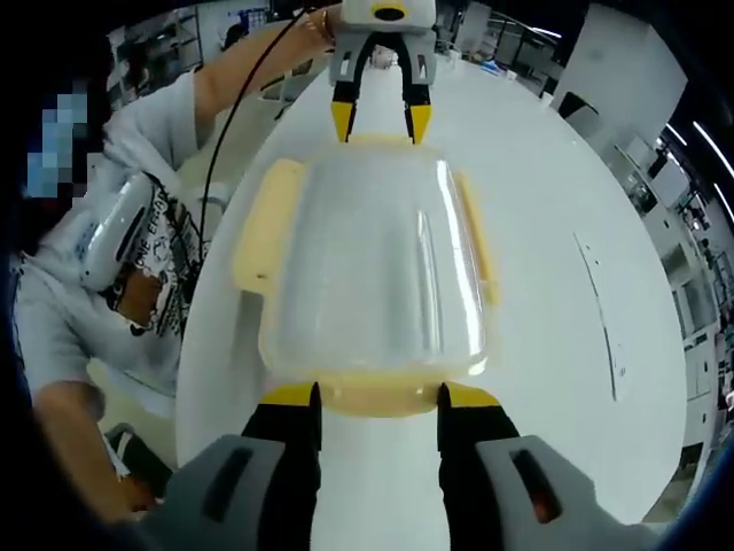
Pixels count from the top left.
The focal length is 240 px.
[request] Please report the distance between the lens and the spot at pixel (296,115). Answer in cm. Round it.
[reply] 41 centimeters
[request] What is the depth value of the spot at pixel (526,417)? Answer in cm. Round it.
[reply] 19 centimeters
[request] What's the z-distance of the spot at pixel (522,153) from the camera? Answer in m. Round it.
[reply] 0.44 meters
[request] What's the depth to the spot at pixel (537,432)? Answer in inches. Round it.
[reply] 7 inches
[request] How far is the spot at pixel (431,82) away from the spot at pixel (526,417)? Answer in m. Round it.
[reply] 0.35 meters
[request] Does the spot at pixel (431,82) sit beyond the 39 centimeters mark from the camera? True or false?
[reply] false
